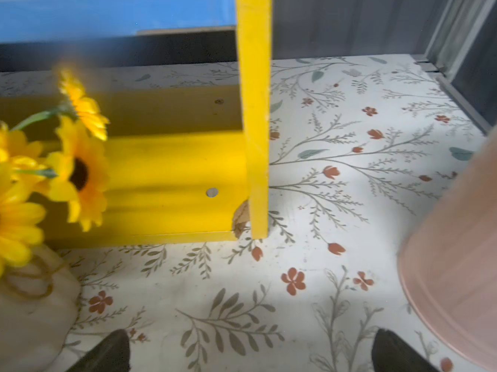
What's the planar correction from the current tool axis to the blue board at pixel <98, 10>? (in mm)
To line the gripper up with the blue board at pixel <98, 10> in its own frame, it should move 55 millimeters to the left and 105 millimeters up.
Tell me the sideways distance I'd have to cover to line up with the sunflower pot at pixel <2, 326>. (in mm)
For the sunflower pot at pixel <2, 326>: 113 millimeters to the left.
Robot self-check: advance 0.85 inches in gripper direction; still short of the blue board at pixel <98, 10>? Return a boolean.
True
